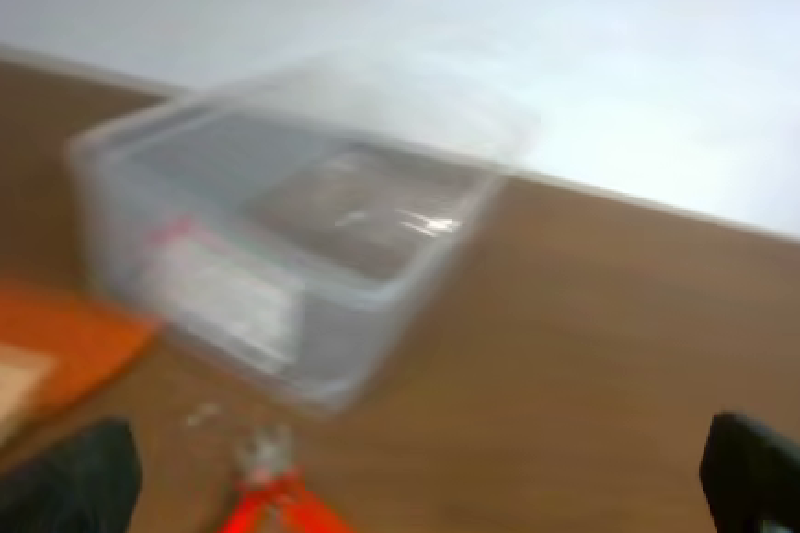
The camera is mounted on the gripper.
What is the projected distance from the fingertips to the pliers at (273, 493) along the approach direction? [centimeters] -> 12.1 cm
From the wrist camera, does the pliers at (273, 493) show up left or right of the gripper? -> Left
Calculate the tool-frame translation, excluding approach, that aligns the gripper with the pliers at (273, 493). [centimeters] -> Left by 6.9 cm and down by 15.4 cm
